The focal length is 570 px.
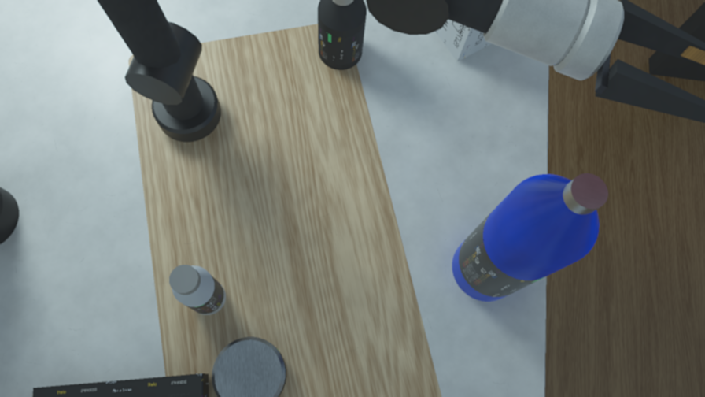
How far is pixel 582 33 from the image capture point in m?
0.432

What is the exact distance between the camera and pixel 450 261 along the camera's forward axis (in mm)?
749

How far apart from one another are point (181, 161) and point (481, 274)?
42.3 cm

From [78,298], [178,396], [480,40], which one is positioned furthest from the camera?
[480,40]

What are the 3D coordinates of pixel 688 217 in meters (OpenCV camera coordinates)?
(0.900, 0.049, 1.525)

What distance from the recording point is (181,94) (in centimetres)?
65.8

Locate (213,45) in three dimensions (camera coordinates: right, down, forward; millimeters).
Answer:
(-203, -224, 833)

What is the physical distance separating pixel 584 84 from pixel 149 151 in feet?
4.276

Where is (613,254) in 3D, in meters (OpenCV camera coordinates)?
(0.679, 0.144, 1.484)

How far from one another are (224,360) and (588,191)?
44.2 cm

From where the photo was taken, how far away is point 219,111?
781 mm

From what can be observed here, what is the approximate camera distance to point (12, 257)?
0.724 m

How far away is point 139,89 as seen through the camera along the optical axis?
26.33 inches

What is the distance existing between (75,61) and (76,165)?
160 mm

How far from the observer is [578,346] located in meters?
1.405

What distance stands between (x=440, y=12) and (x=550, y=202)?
0.183 m

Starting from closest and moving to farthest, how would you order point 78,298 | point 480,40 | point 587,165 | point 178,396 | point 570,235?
point 570,235 → point 178,396 → point 78,298 → point 480,40 → point 587,165

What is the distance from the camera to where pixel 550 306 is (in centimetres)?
143.3

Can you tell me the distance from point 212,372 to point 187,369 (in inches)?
1.92

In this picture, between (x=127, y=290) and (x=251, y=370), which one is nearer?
(x=251, y=370)

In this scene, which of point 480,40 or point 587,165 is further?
point 587,165

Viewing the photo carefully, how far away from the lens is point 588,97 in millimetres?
1625

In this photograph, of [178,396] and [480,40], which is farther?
[480,40]
